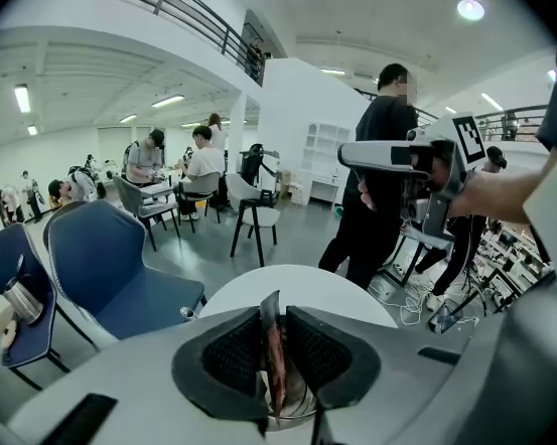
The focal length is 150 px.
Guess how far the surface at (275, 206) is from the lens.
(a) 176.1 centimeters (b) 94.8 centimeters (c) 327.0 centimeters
c
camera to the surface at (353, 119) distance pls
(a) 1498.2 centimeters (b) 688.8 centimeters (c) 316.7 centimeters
c
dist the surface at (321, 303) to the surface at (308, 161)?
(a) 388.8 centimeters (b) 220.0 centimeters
a
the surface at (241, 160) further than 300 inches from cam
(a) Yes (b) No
b
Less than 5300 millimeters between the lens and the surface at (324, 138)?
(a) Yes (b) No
a
